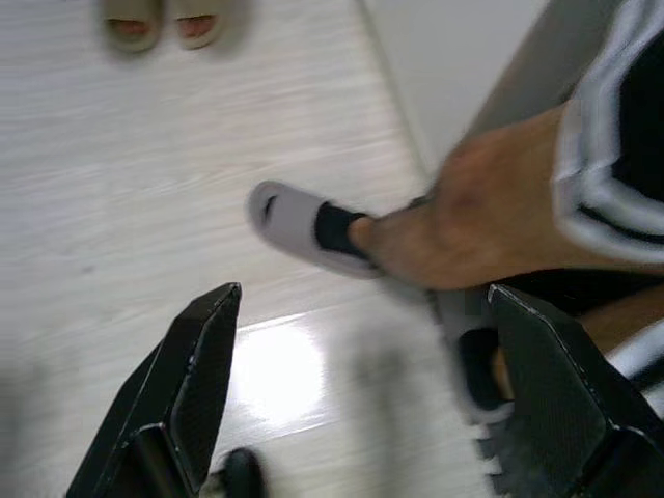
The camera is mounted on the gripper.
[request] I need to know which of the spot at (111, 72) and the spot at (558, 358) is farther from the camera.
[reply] spot at (111, 72)
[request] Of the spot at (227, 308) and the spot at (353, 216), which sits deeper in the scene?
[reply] spot at (353, 216)
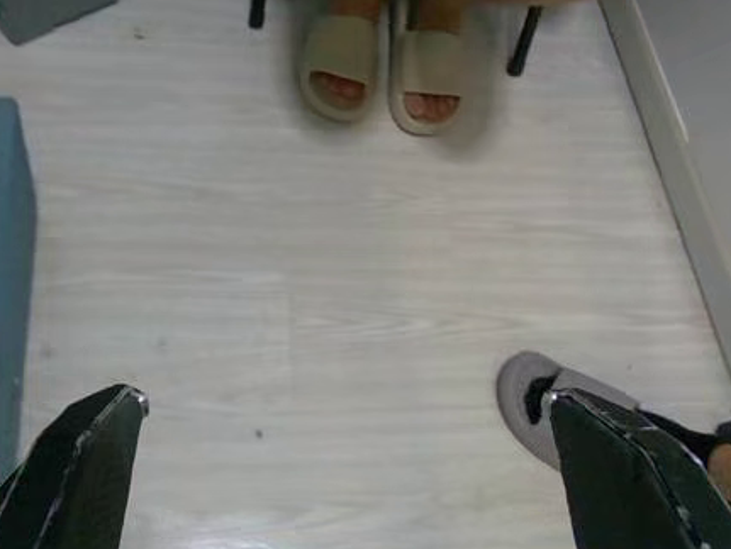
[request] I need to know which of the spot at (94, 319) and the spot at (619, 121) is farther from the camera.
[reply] spot at (619, 121)
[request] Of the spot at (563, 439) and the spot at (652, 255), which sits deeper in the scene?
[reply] spot at (652, 255)
